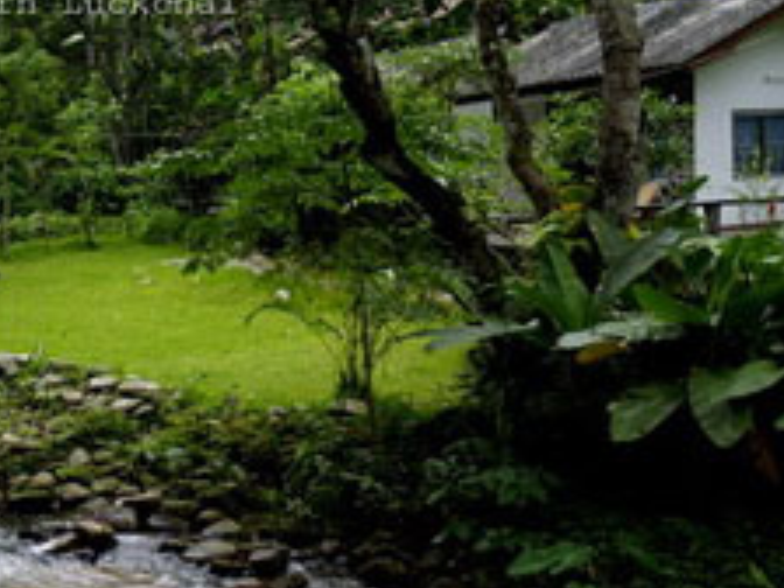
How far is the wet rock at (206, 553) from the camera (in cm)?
703.9
